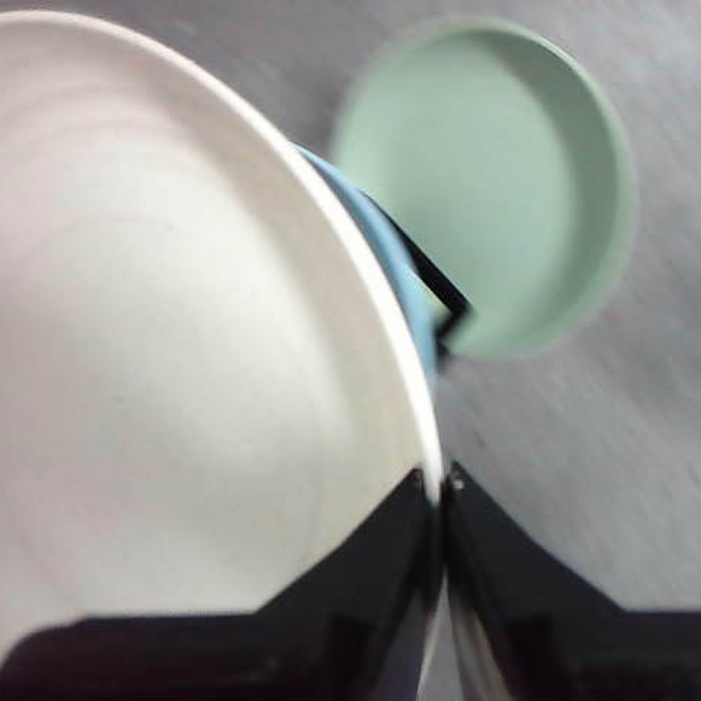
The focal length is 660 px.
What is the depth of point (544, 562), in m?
0.090
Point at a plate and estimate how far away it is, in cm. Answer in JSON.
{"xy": [476, 132], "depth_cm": 39.9}
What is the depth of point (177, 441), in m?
0.164
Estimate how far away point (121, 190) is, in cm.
15.4
